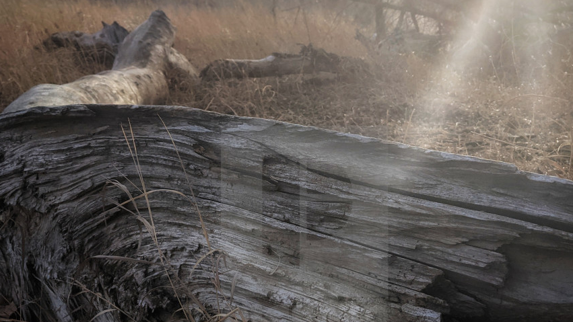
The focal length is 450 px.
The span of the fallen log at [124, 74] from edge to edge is 0.41 m.
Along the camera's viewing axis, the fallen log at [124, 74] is 2.90 m out.
